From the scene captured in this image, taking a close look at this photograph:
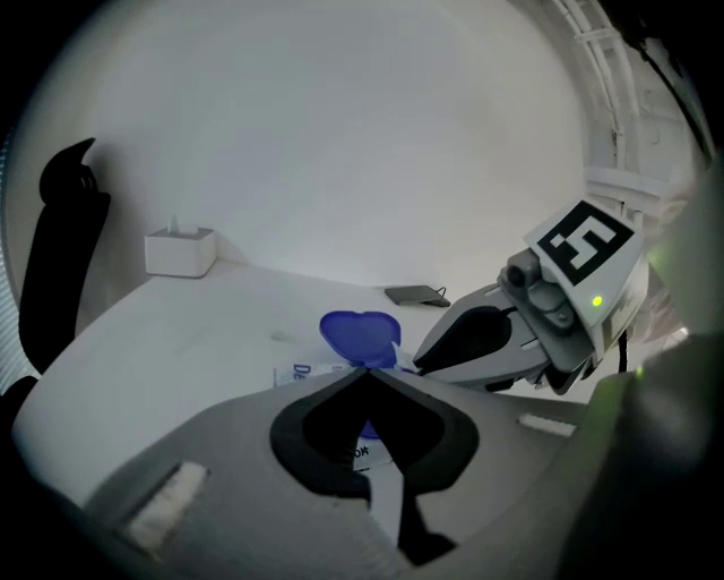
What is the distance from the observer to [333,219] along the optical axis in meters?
0.380

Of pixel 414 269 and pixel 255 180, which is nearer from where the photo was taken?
pixel 255 180

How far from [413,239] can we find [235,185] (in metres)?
0.457

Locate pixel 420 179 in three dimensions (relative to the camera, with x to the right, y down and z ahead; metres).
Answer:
(0.148, -0.276, 0.383)

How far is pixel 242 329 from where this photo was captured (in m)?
0.197

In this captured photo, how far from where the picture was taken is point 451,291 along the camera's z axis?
577 millimetres

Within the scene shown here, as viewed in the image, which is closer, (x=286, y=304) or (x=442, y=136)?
(x=286, y=304)

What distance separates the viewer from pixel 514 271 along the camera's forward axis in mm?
110

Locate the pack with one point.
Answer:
(298, 370)

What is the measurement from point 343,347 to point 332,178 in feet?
1.145

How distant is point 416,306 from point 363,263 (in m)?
0.190

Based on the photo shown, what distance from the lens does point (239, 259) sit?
0.360 meters

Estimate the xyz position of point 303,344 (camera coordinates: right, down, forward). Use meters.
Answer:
(-0.078, 0.077, 0.215)

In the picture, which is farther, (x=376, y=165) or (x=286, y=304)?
(x=376, y=165)

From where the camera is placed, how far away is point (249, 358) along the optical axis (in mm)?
163

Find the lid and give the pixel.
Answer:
(359, 337)

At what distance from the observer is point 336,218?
38.1cm

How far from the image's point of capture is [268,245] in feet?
1.205

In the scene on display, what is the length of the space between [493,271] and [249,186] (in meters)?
0.855
